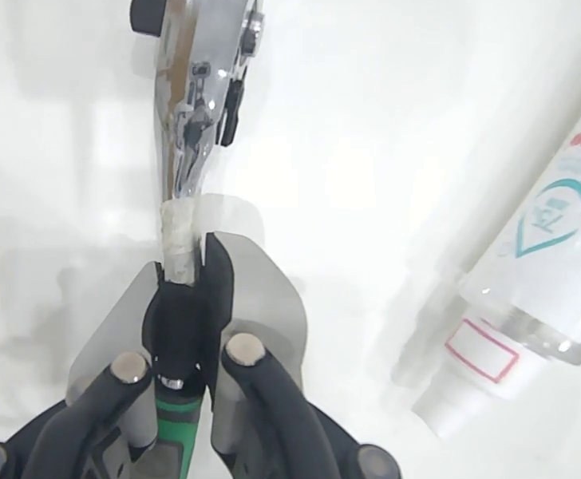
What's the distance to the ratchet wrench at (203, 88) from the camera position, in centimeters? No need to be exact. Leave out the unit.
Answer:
8
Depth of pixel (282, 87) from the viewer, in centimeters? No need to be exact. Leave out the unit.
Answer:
12
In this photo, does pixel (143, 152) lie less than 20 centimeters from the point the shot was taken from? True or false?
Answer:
true
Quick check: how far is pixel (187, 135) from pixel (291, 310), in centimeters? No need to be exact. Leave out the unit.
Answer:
5
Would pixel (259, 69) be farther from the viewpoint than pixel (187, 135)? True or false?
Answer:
true
